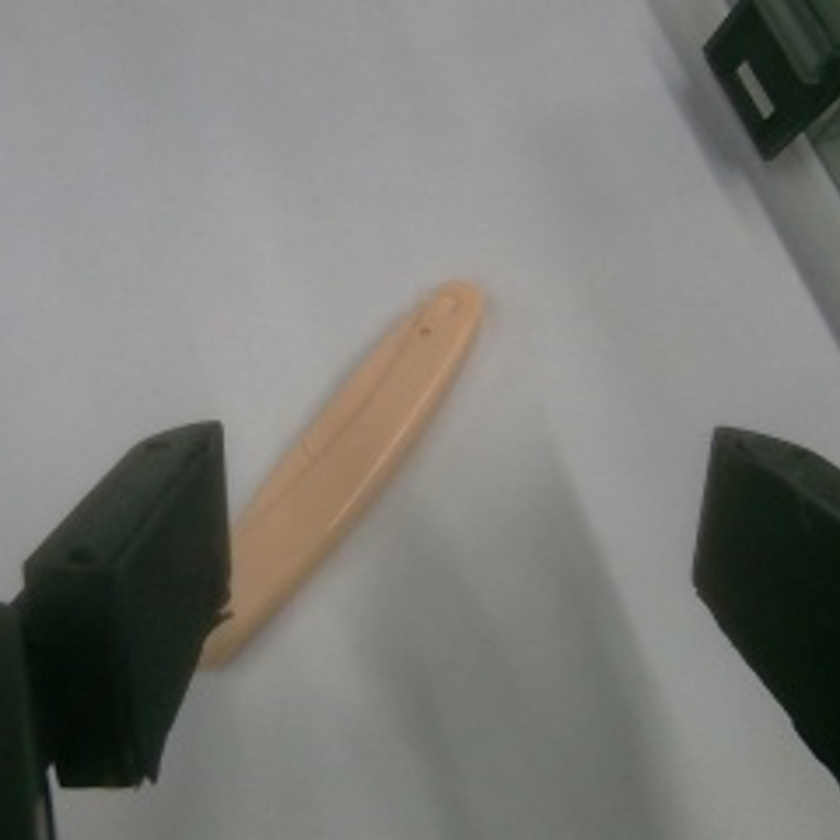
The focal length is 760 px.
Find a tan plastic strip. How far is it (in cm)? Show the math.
Position in the image: (327, 481)
Opposite edges: (231, 598), (480, 291)
Size in the image = √((480 − 231)² + (598 − 291)²) = 395 px
Physical size ≈ 6.9 cm
Depth = focal length × physical size ÷ size in the image = 760 × 6.9 ÷ 395 = 13.3 cm
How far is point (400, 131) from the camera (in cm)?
15.5
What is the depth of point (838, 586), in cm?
7.0
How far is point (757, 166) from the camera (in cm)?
15.2
